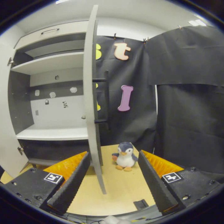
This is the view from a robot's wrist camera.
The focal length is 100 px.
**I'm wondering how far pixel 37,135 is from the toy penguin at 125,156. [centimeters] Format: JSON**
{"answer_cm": 54.5}

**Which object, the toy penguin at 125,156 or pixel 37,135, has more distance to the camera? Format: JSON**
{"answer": "toy penguin at 125,156"}

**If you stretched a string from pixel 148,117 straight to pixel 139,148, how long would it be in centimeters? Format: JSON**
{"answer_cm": 46.3}

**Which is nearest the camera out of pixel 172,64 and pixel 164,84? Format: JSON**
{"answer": "pixel 172,64"}

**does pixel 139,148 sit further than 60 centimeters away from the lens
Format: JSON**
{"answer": true}

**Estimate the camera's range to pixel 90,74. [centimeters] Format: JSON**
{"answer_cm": 16.4}

